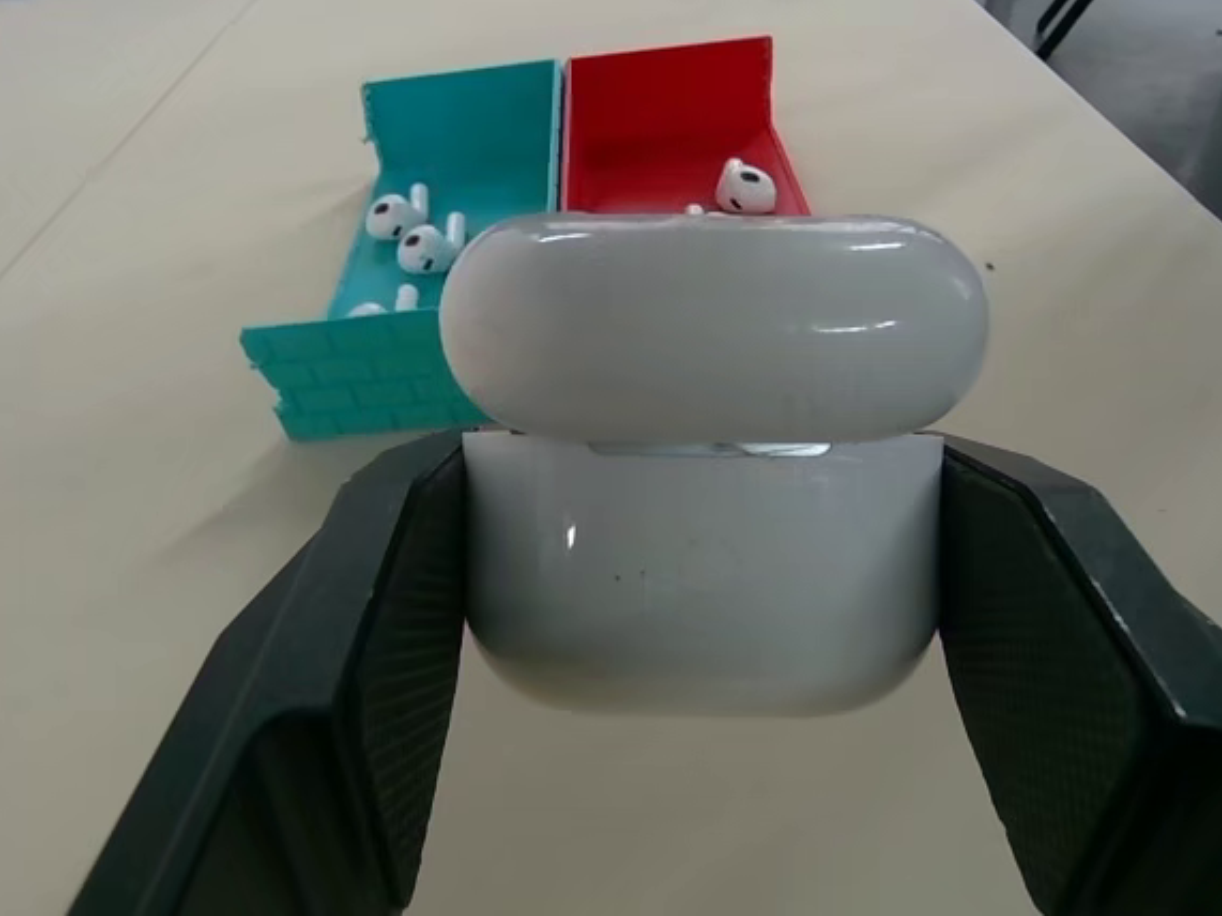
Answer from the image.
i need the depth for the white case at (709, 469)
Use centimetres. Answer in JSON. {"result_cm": 8.4}
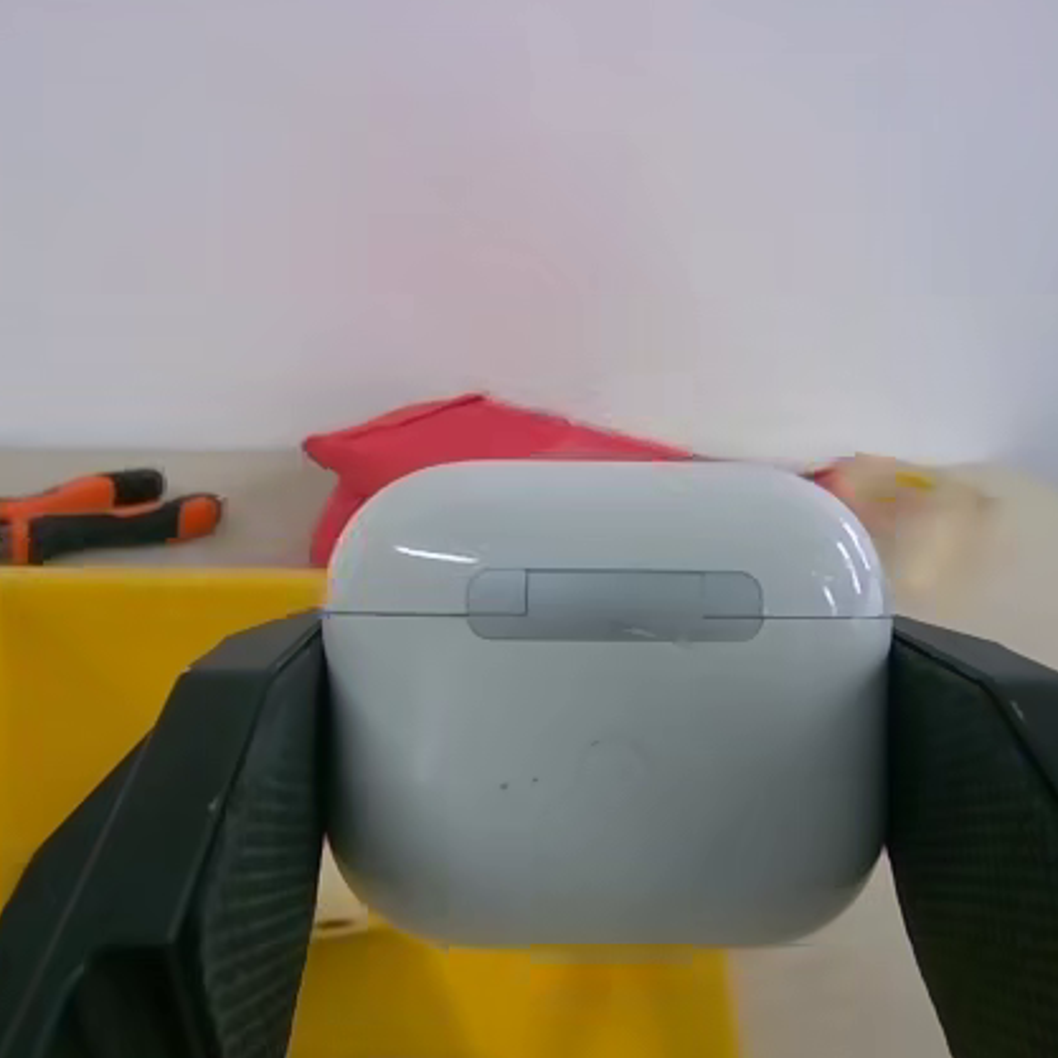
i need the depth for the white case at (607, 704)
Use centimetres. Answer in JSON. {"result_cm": 8.5}
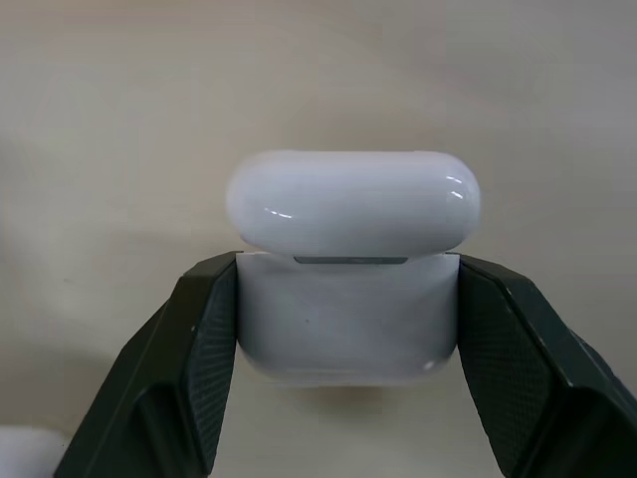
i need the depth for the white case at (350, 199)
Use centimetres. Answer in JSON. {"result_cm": 7.1}
